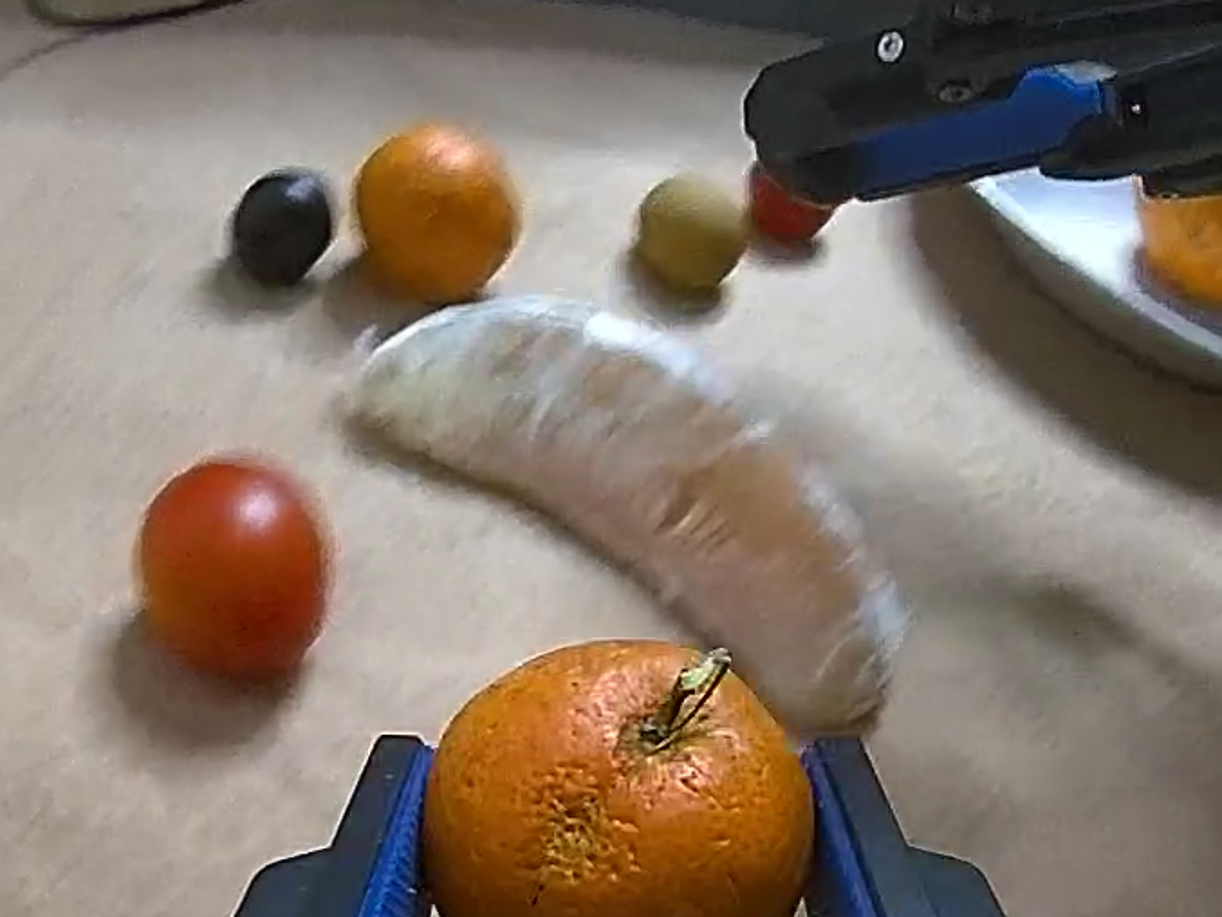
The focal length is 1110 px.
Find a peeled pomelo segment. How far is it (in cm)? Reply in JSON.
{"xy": [565, 408], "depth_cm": 19.1}
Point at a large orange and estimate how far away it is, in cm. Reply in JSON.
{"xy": [616, 831], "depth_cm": 9.6}
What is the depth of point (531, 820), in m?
0.098
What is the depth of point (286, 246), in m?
0.215
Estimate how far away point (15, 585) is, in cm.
15.7
